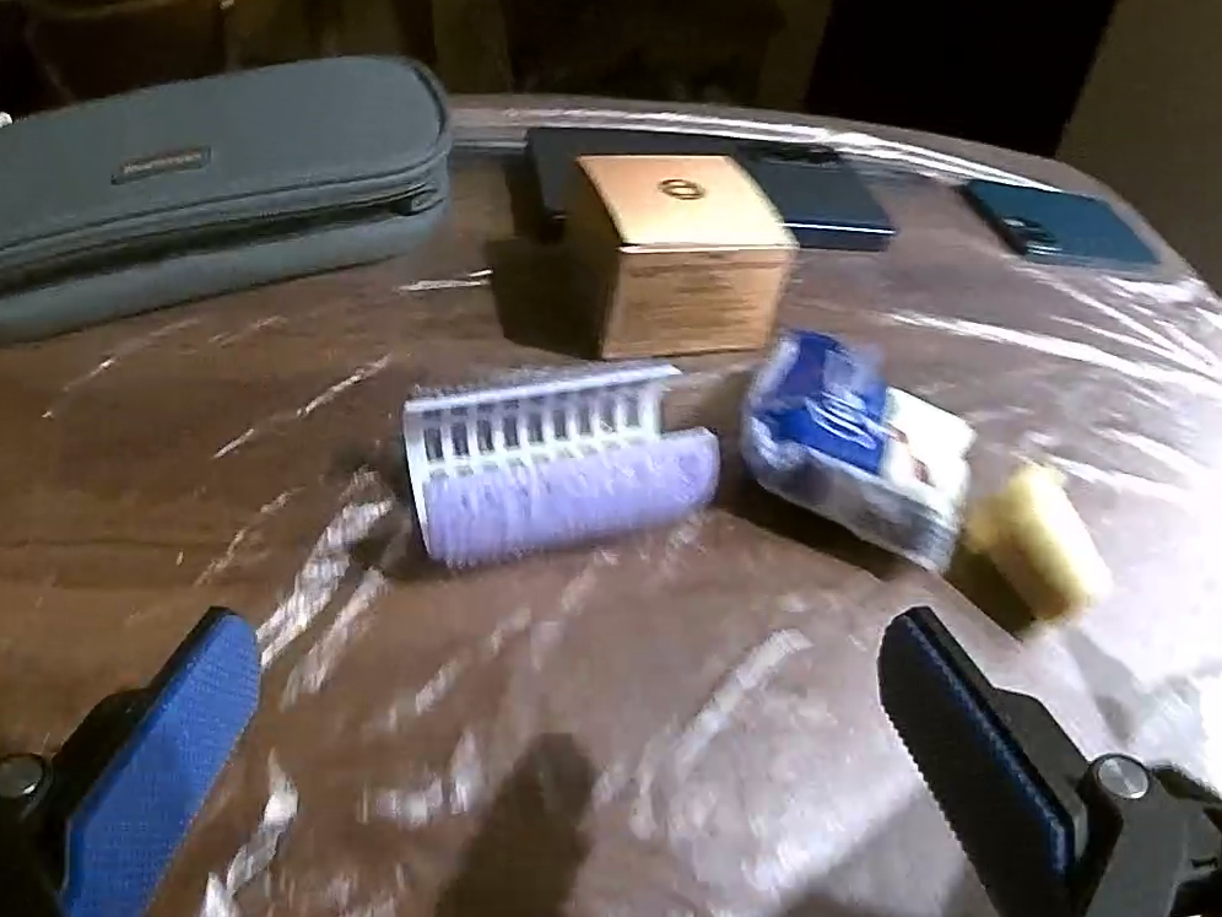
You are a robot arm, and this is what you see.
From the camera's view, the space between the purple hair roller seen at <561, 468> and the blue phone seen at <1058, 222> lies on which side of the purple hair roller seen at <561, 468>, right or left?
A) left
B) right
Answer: B
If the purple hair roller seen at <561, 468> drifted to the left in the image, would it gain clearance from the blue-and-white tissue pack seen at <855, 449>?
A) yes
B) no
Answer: A
